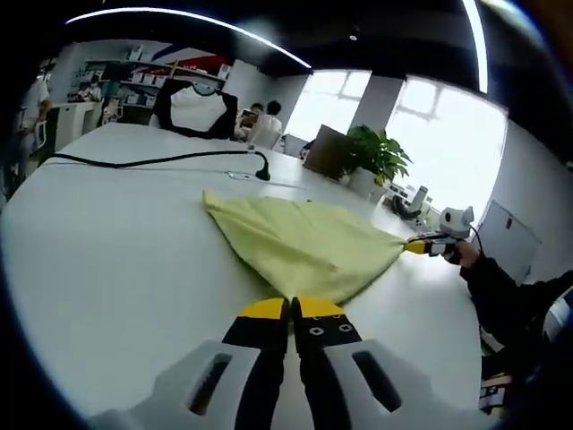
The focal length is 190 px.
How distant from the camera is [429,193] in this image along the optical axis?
195.7 centimetres

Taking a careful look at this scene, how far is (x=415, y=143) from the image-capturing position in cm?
205.7

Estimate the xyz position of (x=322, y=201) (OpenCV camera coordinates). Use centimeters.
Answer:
(7.7, -3.0, 48.5)

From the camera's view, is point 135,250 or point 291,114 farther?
point 291,114

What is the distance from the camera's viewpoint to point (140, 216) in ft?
0.502

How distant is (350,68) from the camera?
8.848 feet

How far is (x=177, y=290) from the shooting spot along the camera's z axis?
4.32 inches

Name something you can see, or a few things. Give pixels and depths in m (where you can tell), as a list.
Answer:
- yellow garment (300, 242): 0.234 m
- plant (376, 154): 0.826 m
- white tabletop (125, 242)
- black cable (152, 162)

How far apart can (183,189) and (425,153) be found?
269.1 cm

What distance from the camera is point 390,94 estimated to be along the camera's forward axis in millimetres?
2201

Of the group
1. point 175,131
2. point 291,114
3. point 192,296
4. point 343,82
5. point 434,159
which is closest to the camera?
point 192,296

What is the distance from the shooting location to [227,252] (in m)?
0.174

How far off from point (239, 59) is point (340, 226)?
5.439 meters

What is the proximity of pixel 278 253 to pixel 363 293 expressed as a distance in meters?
0.108

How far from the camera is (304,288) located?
5.78 inches

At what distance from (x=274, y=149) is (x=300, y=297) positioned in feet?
9.510

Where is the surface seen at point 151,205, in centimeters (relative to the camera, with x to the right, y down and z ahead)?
(-16.8, -0.9, 17.8)

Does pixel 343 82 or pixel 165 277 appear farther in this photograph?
pixel 343 82
